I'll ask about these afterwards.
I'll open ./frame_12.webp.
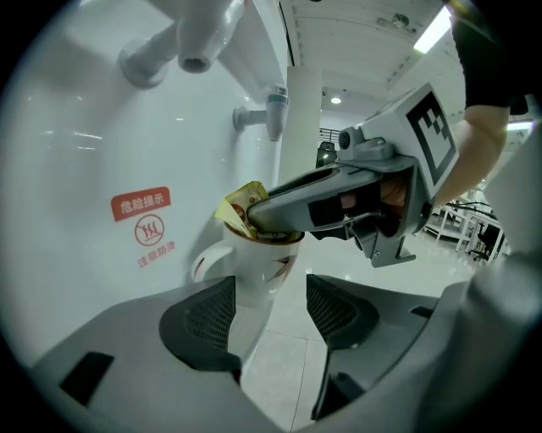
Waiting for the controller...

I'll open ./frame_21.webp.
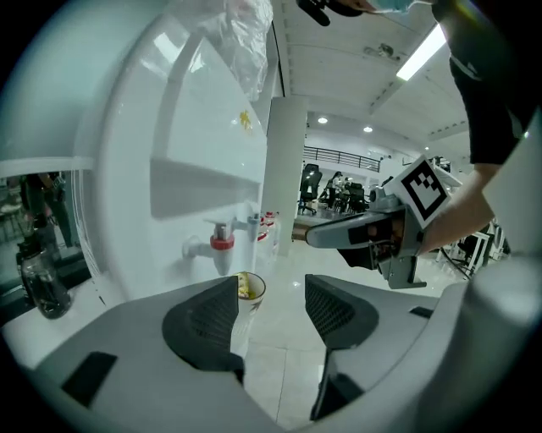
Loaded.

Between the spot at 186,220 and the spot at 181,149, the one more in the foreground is the spot at 181,149.
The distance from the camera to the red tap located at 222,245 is 12.4 cm.
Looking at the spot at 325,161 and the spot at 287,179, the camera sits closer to the spot at 287,179.
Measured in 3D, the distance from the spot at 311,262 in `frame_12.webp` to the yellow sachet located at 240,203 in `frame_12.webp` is 105.4 cm.
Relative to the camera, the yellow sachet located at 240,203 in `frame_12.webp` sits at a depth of 12.2 cm.
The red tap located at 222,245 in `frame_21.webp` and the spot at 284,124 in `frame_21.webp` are 160.1 cm apart.
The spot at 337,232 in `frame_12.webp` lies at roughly 15.1 cm from the camera.
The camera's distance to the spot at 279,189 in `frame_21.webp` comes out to 142.3 cm.
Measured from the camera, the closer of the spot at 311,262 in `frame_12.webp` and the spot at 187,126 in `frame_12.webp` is the spot at 187,126 in `frame_12.webp`.
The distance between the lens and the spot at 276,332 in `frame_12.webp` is 47.3 cm.
